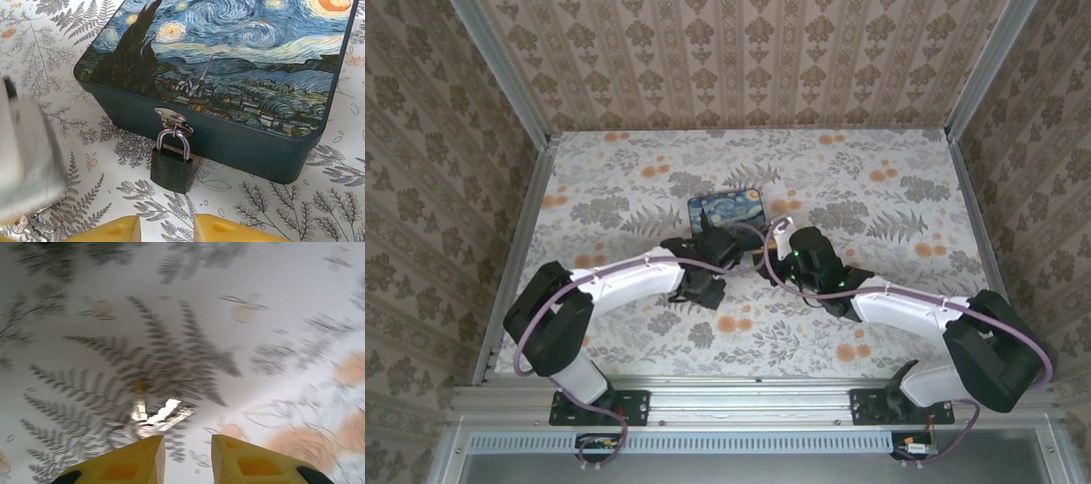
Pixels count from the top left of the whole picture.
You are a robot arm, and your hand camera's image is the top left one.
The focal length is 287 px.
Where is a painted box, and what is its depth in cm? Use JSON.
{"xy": [235, 54], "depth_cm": 18.4}
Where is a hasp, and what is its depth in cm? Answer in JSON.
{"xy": [172, 119], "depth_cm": 18.9}
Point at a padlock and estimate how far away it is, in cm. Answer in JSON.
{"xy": [172, 167], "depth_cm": 20.7}
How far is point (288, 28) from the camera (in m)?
0.18
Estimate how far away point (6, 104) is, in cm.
11.1
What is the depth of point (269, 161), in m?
0.18
